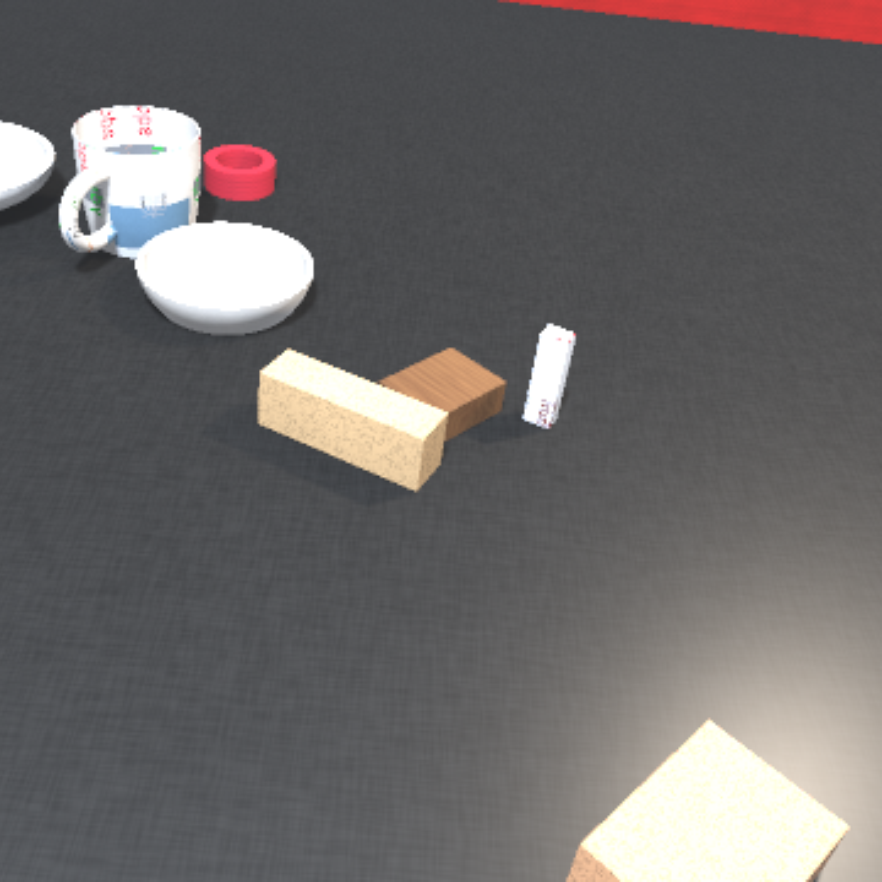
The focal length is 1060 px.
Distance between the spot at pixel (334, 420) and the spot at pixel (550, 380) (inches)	4
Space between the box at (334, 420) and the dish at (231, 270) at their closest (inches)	2
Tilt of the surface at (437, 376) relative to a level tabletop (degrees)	0
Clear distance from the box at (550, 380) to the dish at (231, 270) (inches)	6
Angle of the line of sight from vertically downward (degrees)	52
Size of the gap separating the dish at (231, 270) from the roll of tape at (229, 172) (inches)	3
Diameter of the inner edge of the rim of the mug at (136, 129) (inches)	3
